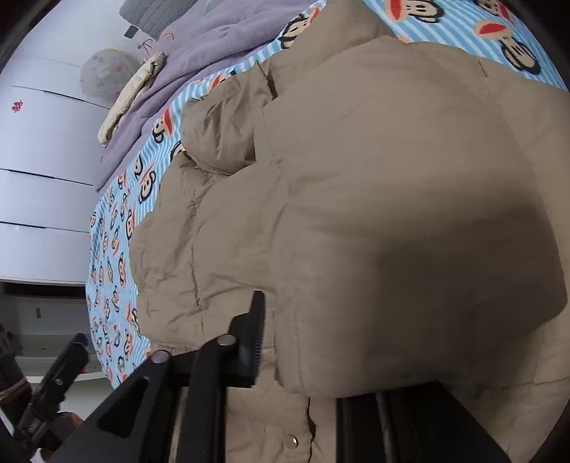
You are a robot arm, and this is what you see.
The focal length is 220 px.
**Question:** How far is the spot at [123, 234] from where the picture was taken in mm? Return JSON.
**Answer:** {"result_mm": 404}

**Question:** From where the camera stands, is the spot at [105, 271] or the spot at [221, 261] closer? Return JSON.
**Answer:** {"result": "spot at [221, 261]"}

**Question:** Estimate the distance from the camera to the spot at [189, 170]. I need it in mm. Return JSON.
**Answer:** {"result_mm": 192}

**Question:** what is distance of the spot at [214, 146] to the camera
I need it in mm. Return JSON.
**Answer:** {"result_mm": 151}

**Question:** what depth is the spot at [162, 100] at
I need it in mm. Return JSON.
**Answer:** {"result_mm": 393}

